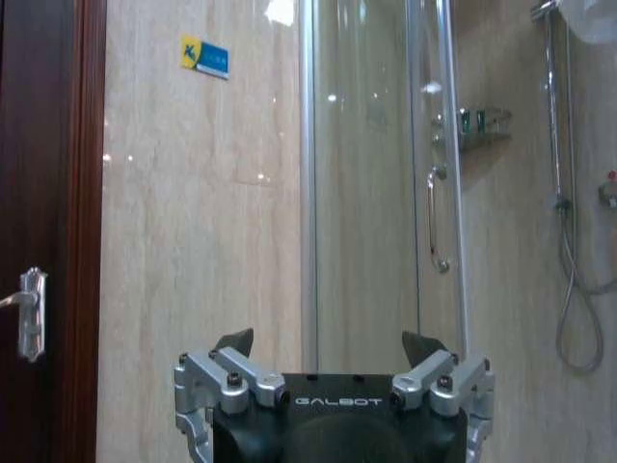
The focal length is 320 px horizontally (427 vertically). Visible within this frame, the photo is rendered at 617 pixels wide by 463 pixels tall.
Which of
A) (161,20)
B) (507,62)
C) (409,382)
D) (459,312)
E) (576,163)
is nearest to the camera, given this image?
(409,382)

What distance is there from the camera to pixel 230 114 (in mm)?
850

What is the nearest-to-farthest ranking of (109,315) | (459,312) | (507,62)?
(459,312), (109,315), (507,62)

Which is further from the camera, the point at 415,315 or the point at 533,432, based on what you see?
the point at 533,432

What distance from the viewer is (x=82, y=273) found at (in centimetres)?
64.4

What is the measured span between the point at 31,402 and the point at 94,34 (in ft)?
2.03

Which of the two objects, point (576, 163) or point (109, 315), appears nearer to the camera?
point (109, 315)

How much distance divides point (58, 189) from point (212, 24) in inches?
19.12

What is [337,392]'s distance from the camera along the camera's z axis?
0.13 metres

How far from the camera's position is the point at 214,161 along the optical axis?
32.22 inches

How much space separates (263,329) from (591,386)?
3.581ft

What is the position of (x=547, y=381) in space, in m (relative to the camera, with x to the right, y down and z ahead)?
(0.850, 0.401, 1.126)

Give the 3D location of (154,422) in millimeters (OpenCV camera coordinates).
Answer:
(-364, 323, 711)

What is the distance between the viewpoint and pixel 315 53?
968mm

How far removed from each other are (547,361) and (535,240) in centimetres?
33.3

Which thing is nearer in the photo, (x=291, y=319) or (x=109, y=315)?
(x=109, y=315)

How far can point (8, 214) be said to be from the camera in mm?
669

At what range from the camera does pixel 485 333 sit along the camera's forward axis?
1.32 m

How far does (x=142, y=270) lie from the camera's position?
716 mm

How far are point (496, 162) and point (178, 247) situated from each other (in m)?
1.26

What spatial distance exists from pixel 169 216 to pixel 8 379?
1.334ft

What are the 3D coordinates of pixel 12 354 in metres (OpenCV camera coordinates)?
(-0.640, 0.191, 0.660)

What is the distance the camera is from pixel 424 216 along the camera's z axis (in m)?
0.61
